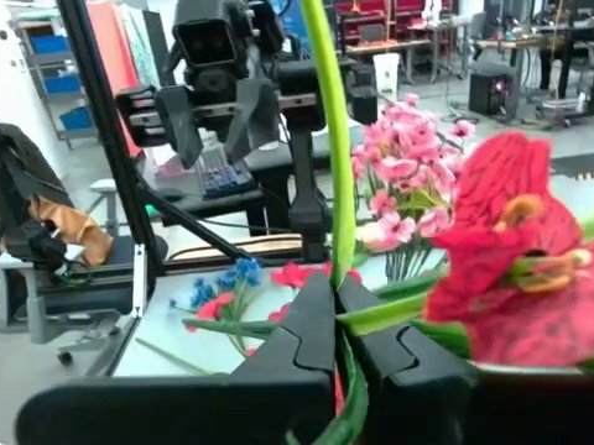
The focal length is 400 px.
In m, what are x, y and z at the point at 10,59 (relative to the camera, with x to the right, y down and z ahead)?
(-2.732, -1.551, 3.759)

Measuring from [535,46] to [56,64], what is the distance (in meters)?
5.430

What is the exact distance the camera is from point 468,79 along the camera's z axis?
556.5 cm

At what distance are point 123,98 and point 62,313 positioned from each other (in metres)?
1.346

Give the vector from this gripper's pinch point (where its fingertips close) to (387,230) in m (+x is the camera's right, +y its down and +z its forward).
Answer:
(0.082, -0.011, 0.295)

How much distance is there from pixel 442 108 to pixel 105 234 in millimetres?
4771

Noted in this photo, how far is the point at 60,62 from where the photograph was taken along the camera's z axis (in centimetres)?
471.3

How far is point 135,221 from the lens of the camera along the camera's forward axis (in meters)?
0.822

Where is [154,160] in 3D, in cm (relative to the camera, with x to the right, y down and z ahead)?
(-46.9, -20.5, 130.9)

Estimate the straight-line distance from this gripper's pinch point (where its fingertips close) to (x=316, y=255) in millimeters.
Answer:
758

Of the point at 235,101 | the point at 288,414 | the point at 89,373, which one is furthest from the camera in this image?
the point at 89,373

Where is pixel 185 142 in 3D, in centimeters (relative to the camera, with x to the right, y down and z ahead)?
(-9.4, -6.7, 33.5)

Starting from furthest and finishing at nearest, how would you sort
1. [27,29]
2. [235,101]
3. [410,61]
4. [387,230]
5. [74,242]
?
[410,61]
[27,29]
[74,242]
[387,230]
[235,101]

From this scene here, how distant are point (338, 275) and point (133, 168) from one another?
76.6 cm

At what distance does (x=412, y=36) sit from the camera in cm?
572.8

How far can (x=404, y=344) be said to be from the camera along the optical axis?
0.218 feet

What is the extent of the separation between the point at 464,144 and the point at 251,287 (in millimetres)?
539

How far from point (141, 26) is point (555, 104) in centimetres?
482.0

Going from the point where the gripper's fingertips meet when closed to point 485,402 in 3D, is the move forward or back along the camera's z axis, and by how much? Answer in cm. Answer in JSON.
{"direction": "back", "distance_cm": 7.4}

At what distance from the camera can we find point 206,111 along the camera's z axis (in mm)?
341

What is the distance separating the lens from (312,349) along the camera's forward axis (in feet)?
0.213

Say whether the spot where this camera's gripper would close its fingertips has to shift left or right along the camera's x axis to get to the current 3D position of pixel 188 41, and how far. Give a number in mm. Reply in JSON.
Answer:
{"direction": "left", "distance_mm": 98}

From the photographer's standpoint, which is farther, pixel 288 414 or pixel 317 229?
pixel 317 229

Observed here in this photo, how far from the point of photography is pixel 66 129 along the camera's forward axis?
16.454ft

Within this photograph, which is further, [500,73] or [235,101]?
[500,73]

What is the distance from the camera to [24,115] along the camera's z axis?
3.917 meters

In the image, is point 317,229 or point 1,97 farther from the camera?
point 1,97
